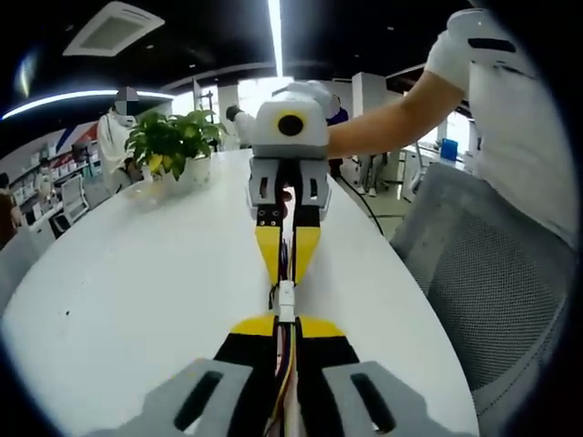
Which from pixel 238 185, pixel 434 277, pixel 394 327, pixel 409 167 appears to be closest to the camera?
pixel 394 327

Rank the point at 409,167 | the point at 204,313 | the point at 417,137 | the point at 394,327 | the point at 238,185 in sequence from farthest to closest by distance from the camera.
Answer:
the point at 409,167 → the point at 238,185 → the point at 417,137 → the point at 204,313 → the point at 394,327

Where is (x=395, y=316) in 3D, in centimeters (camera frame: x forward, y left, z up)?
(18.7, -12.7, -10.7)

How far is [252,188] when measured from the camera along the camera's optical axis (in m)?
0.177

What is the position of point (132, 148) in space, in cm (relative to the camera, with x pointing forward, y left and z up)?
(46.7, 55.1, 27.4)

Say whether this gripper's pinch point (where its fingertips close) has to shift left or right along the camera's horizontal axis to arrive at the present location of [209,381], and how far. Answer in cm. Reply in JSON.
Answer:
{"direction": "left", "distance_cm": 2.3}

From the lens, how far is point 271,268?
144 millimetres

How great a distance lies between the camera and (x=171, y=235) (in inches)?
14.41

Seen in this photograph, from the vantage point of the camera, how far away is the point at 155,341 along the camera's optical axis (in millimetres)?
155

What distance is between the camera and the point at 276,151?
18.3 centimetres

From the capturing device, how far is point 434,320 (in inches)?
6.54

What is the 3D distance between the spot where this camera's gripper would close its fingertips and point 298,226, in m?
0.063

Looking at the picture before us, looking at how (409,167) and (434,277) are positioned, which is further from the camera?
(409,167)

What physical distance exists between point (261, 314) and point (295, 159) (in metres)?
0.177

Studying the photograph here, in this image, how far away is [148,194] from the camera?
515 mm

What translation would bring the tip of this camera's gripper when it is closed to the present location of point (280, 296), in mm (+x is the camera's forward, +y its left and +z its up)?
(8, 4, 1)

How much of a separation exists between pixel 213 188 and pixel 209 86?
5.463 metres

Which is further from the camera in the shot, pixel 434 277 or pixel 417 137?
pixel 417 137

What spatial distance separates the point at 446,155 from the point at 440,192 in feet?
10.495

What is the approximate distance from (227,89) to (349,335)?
5869mm

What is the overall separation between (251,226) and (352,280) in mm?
228

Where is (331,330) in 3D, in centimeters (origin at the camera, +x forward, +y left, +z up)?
(8.4, -2.1, -5.2)

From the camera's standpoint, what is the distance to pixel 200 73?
3.356 m

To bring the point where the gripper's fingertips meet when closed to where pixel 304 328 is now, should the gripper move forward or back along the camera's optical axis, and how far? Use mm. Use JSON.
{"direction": "back", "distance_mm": 32}

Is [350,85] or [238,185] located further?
[350,85]

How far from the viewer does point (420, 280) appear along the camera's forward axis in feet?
0.825

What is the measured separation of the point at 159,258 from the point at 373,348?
1.188 feet
